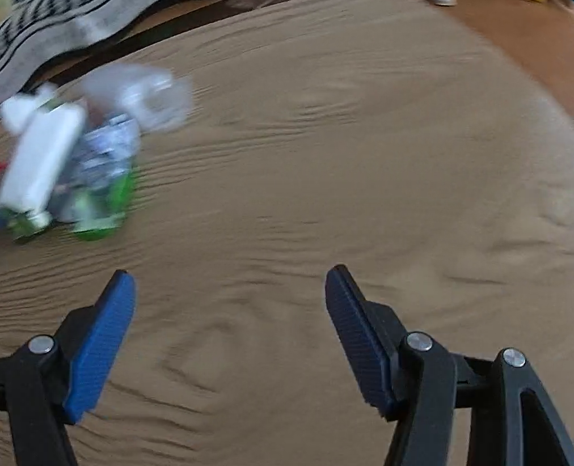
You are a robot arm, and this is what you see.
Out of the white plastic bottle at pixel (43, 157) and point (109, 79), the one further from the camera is point (109, 79).
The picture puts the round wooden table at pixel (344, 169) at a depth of 229mm.
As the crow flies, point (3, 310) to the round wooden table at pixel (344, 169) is 292mm.
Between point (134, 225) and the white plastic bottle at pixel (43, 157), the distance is 88mm.
